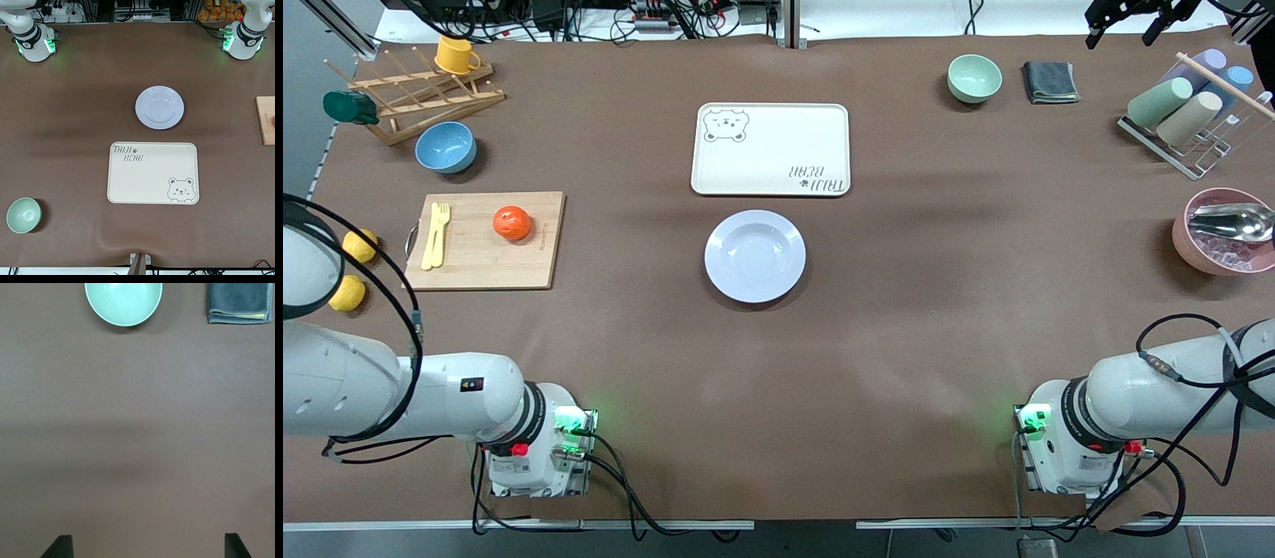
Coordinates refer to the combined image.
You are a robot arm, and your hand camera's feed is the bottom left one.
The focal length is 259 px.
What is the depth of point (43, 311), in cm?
50.2
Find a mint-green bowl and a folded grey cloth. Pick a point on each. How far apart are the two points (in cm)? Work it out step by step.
Mint-green bowl: at (123, 302), depth ≈ 49.0 cm
Folded grey cloth: at (240, 302), depth ≈ 48.9 cm
Difference in the image plane ≈ 22.3 cm
Depth difference = 49.0 - 48.9 = 0.1 cm
Straight-line distance = √(difference in the image plane² + depth difference²) = √(22.3² + 0.1²) = 22.3 cm
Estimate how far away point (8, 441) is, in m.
0.55
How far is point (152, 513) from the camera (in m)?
0.58
